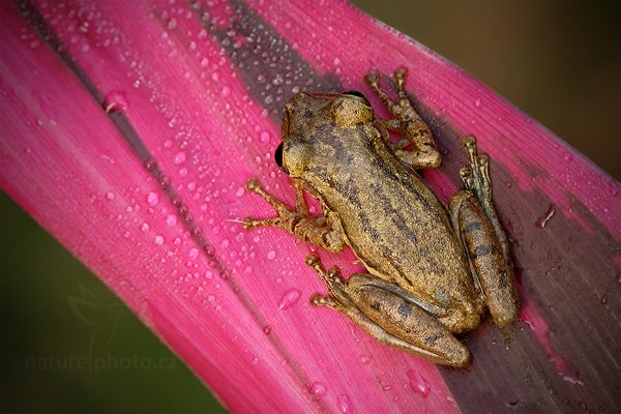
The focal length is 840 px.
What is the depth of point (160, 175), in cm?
11.1
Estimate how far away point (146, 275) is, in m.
0.11
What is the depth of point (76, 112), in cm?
10.9
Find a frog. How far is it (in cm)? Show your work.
Location: (392, 220)
Edges: (299, 92), (471, 359)
Apparent size = sqrt((471 - 299)^2 + (359 - 92)^2) = 318 px
True size ≈ 4.5 cm
Depth = focal length * true size / apparent size = 840 * 4.5 / 318 = 11.9 cm
